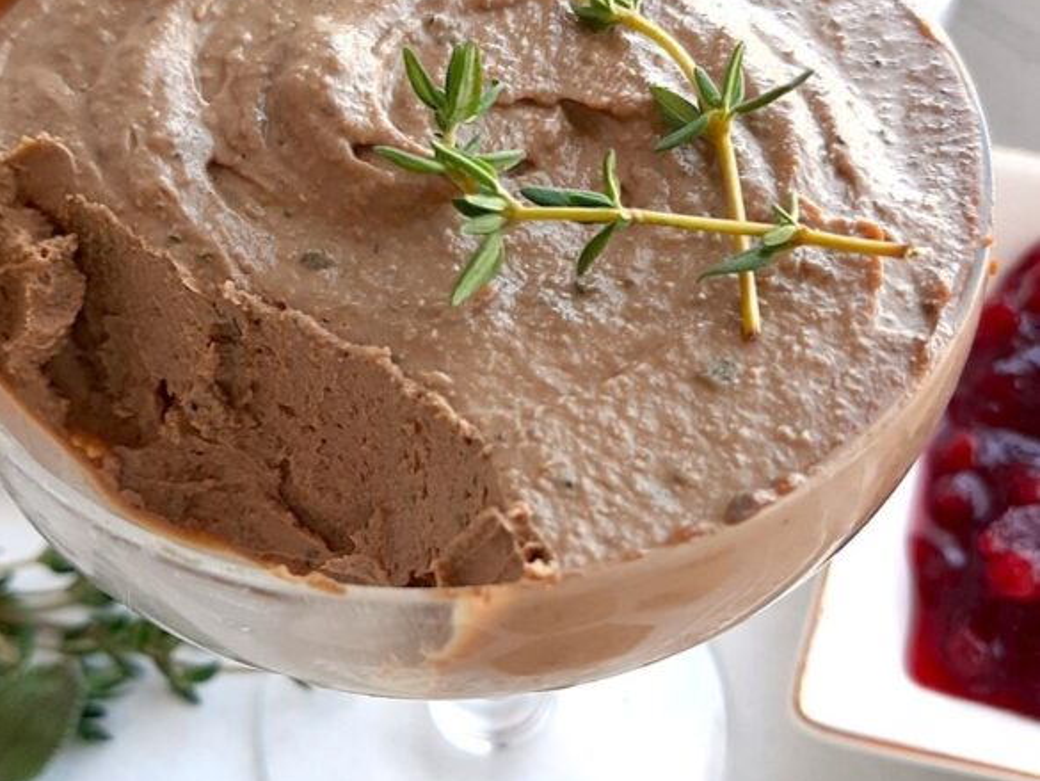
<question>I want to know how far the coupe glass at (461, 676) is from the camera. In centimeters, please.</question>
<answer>25.8 cm</answer>
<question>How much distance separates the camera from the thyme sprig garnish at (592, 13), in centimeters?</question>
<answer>26.3 cm</answer>
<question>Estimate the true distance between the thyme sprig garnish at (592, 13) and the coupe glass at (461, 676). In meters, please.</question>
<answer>0.065 m</answer>
